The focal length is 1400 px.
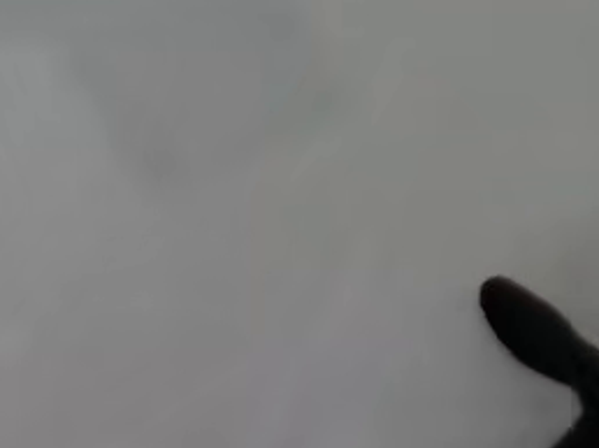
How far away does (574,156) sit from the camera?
27.2 centimetres

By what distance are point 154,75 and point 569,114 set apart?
0.304ft

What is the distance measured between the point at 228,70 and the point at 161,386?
76mm

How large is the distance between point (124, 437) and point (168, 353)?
18mm

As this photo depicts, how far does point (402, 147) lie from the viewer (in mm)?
283

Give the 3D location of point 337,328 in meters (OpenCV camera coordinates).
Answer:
(0.007, 0.020, 0.264)

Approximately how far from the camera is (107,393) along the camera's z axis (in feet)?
0.88

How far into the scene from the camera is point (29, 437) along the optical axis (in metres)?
0.27

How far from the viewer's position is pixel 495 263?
263 millimetres

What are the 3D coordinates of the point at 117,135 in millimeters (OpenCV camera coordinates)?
(-39, -19, 303)

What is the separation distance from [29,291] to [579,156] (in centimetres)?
11.3

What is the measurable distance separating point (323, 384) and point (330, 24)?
0.09 m

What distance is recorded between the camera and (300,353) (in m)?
0.26

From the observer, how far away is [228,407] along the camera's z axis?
0.26 m

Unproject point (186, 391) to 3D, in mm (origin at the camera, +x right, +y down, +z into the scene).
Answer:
(-21, 31, 265)

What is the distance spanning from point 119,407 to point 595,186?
99mm

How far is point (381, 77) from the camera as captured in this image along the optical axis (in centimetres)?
29.4

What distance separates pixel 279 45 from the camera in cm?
30.6
